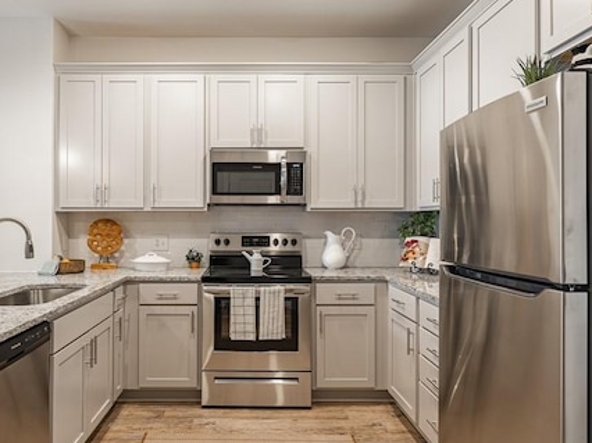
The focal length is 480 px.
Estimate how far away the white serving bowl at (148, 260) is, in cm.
360.9
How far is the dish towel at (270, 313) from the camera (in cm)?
320.1
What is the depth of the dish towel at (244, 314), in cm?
320.1
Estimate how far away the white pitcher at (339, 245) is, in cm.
372.2
